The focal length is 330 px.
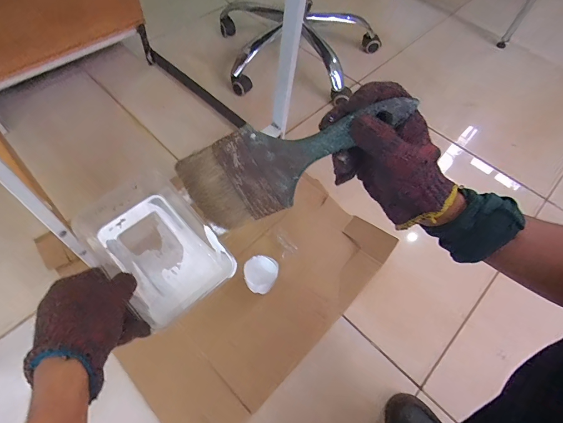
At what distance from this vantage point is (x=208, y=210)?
1.211 feet

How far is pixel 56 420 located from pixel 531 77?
5.336ft

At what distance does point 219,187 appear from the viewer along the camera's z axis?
356 mm

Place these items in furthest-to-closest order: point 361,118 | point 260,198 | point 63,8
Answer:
point 63,8 → point 260,198 → point 361,118

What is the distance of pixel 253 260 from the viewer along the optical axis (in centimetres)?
64.9

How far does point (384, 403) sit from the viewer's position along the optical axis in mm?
602

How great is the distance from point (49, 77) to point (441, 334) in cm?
118.0

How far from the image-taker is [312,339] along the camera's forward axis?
64.1 cm

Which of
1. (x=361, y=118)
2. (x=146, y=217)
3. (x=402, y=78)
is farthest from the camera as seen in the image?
(x=402, y=78)

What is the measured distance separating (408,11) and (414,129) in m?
1.298

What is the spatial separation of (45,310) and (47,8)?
0.861 m

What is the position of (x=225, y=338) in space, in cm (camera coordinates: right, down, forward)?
(-10.5, 23.8, 61.1)

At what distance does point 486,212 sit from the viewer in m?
0.308

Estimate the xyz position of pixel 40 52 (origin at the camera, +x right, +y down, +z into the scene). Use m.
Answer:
(-0.625, -0.411, 0.817)

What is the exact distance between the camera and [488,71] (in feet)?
4.328

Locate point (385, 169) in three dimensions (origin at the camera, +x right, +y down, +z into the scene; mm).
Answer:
(93, -38, 304)

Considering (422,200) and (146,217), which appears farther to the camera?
(146,217)

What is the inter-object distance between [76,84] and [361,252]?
0.908m

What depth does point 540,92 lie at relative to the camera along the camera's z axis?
1127mm

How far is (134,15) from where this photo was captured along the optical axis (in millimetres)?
880

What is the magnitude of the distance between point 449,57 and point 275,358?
133.1 centimetres

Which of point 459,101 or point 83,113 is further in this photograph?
point 459,101

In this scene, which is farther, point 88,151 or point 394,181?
point 88,151
